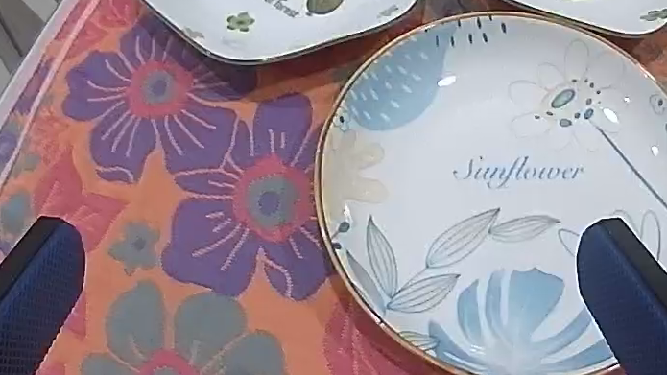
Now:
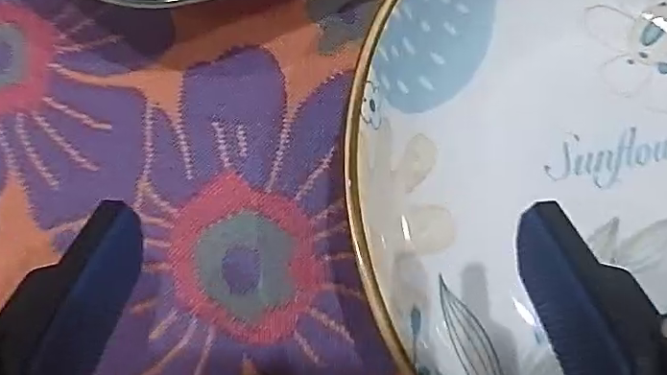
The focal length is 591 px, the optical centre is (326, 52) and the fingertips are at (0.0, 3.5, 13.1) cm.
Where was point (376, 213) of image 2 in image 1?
[333, 171]
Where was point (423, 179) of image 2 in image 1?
[371, 165]
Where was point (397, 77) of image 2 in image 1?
[364, 110]
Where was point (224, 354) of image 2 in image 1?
[250, 244]
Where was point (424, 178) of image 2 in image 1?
[372, 165]
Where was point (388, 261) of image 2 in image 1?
[334, 195]
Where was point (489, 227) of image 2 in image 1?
[410, 198]
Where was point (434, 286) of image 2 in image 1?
[364, 221]
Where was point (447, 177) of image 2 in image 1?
[388, 167]
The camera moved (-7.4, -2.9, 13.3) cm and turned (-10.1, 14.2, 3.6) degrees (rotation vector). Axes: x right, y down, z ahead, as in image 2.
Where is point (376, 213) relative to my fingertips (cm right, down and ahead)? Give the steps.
In image 1: (333, 171)
Lens distortion: small
Corrected for the turn = (333, 171) rotated by (10.1, -14.2, -3.6) degrees = (189, 71)
Parallax in x = 189 - 376 = -187 px
Pixels from centre = 189 - 326 = -137 px
Depth = (focal length * move right - pixels from centre * move ahead) / parallax = (591 * (-7.4) - (-137) * 13.3) / (-187) = (-4373.4 - (-1822.1)) / (-187) = -2551.3 / (-187) = 13.6 cm
Right of the camera = (x - centre x) * depth / focal length = (376 - 326) * 13.6 / 591 = 1.2 cm
Down from the camera = (y - centre y) * depth / focal length = (213 - 52) * 13.6 / 591 = 3.7 cm
Offset = (right, down, depth) - fingertips = (1.2, 3.7, 13.6) - (0.0, 3.5, 13.1) = (1.2, 0.2, 0.5) cm
Between the fingers? yes
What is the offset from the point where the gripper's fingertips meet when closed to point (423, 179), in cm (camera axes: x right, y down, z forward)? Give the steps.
In image 1: (371, 165)
Lens distortion: small
Corrected for the turn = (371, 165) rotated by (10.1, -14.2, -3.6) degrees = (227, 61)
Parallax in x = 227 - 423 = -196 px
Pixels from centre = 227 - 326 = -99 px
Depth = (focal length * move right - pixels from centre * move ahead) / parallax = (591 * (-7.4) - (-99) * 13.3) / (-196) = (-4373.4 - (-1316.7)) / (-196) = -3056.7 / (-196) = 15.6 cm
Right of the camera = (x - centre x) * depth / focal length = (423 - 326) * 15.6 / 591 = 2.6 cm
Down from the camera = (y - centre y) * depth / focal length = (179 - 52) * 15.6 / 591 = 3.4 cm
Offset = (right, down, depth) - fingertips = (2.6, 3.4, 15.6) - (0.0, 3.5, 13.1) = (2.6, -0.1, 2.5) cm
Between the fingers? no
